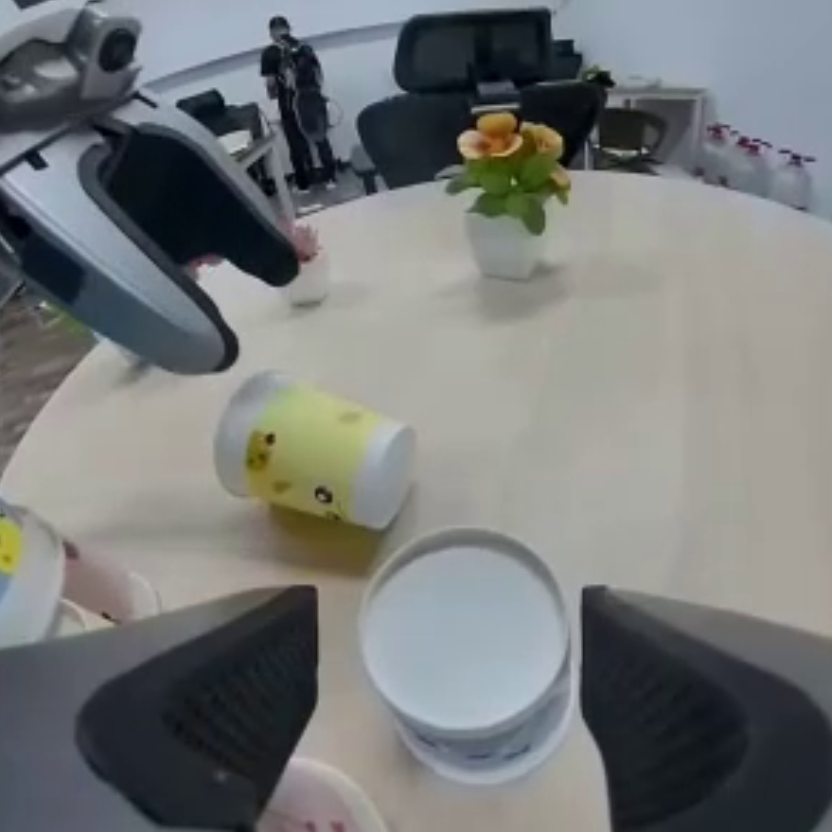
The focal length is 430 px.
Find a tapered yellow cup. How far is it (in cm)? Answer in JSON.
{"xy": [313, 455], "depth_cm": 18.7}
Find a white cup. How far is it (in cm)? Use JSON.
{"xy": [472, 631], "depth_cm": 9.7}
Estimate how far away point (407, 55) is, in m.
0.726
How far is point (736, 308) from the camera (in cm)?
32.6
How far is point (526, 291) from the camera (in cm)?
38.7
